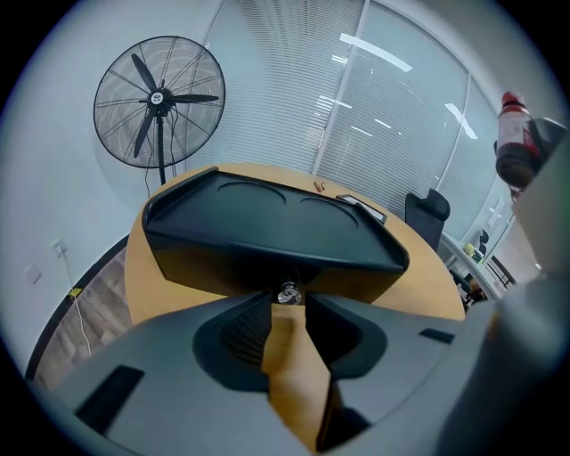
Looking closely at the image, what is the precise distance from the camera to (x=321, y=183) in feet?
2.15

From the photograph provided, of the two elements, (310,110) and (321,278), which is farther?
(310,110)

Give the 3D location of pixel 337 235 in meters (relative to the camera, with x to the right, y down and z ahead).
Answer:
(0.052, 0.008, 0.133)

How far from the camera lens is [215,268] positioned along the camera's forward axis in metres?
0.09

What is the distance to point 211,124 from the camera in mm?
632

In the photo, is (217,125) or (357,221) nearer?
(357,221)

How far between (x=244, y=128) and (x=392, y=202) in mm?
1270

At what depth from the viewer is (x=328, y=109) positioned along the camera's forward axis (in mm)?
685

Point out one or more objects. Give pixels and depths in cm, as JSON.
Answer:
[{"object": "box", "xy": [266, 223], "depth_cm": 12.3}]

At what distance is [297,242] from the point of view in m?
0.12

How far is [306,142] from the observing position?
0.82 metres

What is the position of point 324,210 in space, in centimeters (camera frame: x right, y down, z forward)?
(4.8, -2.2, 16.9)

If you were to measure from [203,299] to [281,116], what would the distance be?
3.354ft

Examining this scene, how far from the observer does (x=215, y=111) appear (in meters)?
0.60

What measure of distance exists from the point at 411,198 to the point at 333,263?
1137mm

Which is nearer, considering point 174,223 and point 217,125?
point 174,223

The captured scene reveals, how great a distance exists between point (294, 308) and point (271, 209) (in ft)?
0.35

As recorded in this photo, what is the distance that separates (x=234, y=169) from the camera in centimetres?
48.6
